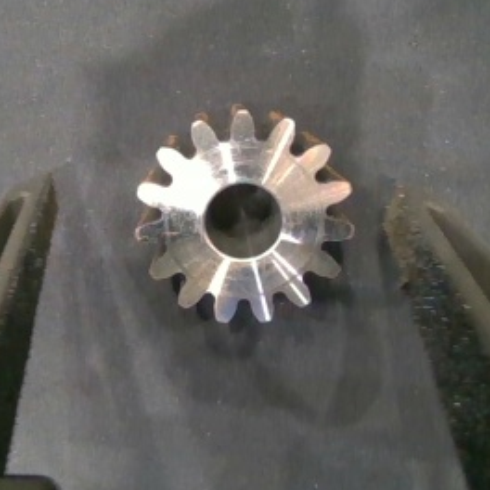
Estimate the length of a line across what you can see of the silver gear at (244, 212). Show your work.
Physical size: about 3.7 cm
Opposite edges: (244, 110), (244, 299)
Size in pixels = 299 - 110 = 189 px
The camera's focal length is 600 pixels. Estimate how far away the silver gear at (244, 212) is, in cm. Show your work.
Distance from the camera = focal length * physical size / size in pixels = 600 * 3.7 / 189 = 11.7 cm
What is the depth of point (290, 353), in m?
0.15
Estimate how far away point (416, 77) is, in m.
0.13
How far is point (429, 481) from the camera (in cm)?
15.5
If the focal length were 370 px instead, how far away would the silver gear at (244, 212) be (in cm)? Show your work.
Distance from the camera = focal length * physical size / size in pixels = 370 * 3.7 / 189 = 7.2 cm
